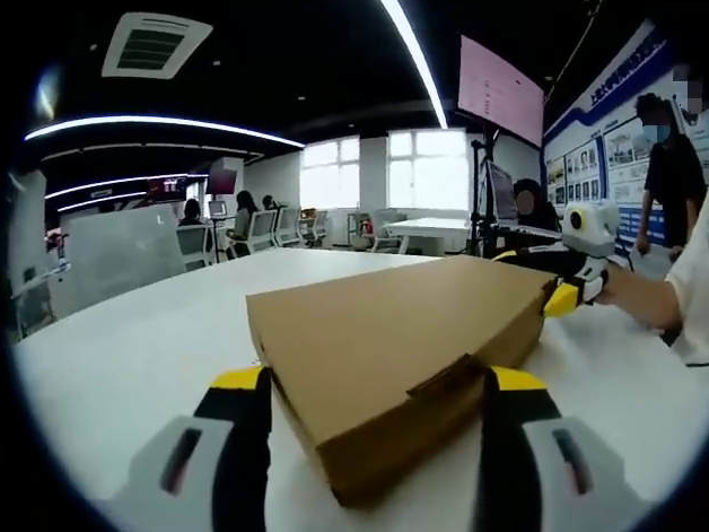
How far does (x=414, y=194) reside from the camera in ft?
15.54

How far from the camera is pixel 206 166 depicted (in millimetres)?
4761

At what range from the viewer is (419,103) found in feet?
10.84

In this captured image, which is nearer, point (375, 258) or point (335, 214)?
point (375, 258)

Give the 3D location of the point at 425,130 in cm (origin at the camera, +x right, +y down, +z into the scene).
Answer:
(145.9, -291.6, 434.5)

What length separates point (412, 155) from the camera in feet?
14.98

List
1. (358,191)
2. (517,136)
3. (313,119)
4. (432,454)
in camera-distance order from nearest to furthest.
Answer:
(432,454)
(517,136)
(313,119)
(358,191)

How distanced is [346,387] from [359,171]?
5361 mm

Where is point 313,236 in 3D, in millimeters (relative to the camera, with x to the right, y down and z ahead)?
(-802, -567, 4554)

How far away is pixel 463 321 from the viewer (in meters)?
0.14

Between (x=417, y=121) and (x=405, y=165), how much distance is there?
1.02 meters

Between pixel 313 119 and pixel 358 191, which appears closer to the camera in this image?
pixel 313 119

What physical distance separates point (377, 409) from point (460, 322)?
0.09 meters

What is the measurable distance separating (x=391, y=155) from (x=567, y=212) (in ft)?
16.85

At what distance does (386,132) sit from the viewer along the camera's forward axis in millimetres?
4622

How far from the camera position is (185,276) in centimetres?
60.0

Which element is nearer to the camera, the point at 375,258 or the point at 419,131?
the point at 375,258

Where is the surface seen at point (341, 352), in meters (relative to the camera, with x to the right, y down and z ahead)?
(-0.007, 0.042, 0.111)

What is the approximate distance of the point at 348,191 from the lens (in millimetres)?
5289

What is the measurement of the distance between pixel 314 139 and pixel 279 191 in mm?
1610

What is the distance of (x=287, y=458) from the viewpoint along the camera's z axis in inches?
4.88

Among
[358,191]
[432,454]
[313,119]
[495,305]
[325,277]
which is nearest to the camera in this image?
[432,454]
